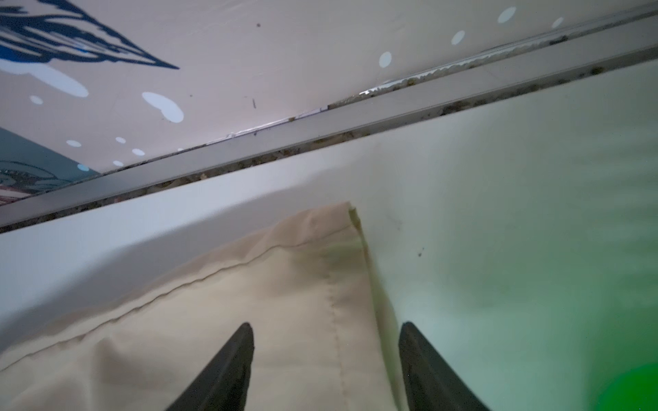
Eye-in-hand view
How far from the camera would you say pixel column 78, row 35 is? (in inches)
4.9
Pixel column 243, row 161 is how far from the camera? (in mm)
181
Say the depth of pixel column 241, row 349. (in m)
0.080
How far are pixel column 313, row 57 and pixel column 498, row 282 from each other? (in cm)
16.9
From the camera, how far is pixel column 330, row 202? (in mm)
152
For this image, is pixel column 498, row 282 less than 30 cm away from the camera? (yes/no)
Yes
